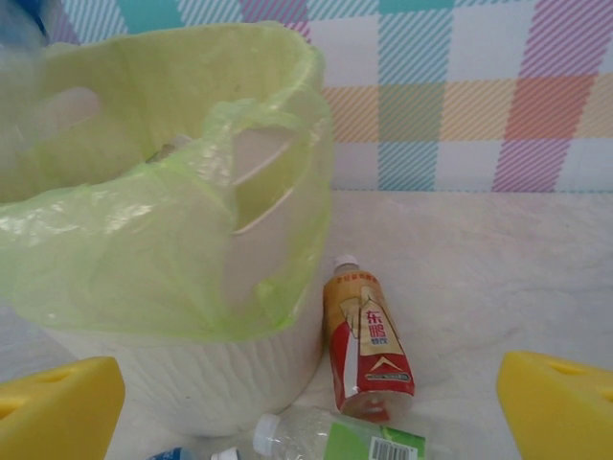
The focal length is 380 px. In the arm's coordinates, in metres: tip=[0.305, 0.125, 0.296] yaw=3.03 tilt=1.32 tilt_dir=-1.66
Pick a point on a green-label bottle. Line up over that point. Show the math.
Green-label bottle: at (335, 440)
Where the gripper would land: below the image
Offset right in the image ≈ -0.004 m
Offset up in the image ≈ 0.068 m
Image right, in the arm's axes = (cos(yaw), sin(yaw)) = (cos(3.03), sin(3.03)) = (-0.994, 0.111)
Image up, in the arm's axes = (-sin(yaw), cos(yaw)) = (-0.111, -0.994)
Move = offset right × image right + offset up × image up = -0.004 × (-0.994, 0.111) + 0.068 × (-0.111, -0.994) = (-0.004, -0.068) m
Goal = tip + move = (0.305, 0.125) + (-0.004, -0.068) = (0.301, 0.057) m
Distance to move = √((-0.004)² + (-0.068)²) = 0.068 m
Lined up before moving (within 0.02 m)? 0.068 ≥ 0.02, so no
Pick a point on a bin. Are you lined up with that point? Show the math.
Bin: at (192, 374)
Where the gripper would land: below the image
Offset right in the image ≈ -0.096 m
Offset up in the image ≈ 0.086 m
Image right, in the arm's axes = (cos(yaw), sin(yaw)) = (cos(3.03), sin(3.03)) = (-0.994, 0.111)
Image up, in the arm's axes = (-sin(yaw), cos(yaw)) = (-0.111, -0.994)
Move = offset right × image right + offset up × image up = -0.096 × (-0.994, 0.111) + 0.086 × (-0.111, -0.994) = (0.086, -0.096) m
Goal = tip + move = (0.305, 0.125) + (0.086, -0.096) = (0.391, 0.029) m
Distance to move = √(0.086² + (-0.096)²) = 0.129 m
Lined up (within 0.02 m)? 0.129 ≥ 0.02, so no
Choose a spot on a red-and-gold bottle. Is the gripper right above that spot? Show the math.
Red-and-gold bottle: at (369, 350)
Where the gripper would land: below the image
Offset right in the image ≈ 0.032 m
Offset up in the image ≈ 0.140 m
Image right, in the arm's axes = (cos(yaw), sin(yaw)) = (cos(3.03), sin(3.03)) = (-0.994, 0.111)
Image up, in the arm's axes = (-sin(yaw), cos(yaw)) = (-0.111, -0.994)
Move = offset right × image right + offset up × image up = 0.032 × (-0.994, 0.111) + 0.140 × (-0.111, -0.994) = (-0.047, -0.136) m
Goal = tip + move = (0.305, 0.125) + (-0.047, -0.136) = (0.258, -0.011) m
Distance to move = √((-0.047)² + (-0.136)²) = 0.144 m
Lined up (within 0.02 m)? 0.144 ≥ 0.02, so no
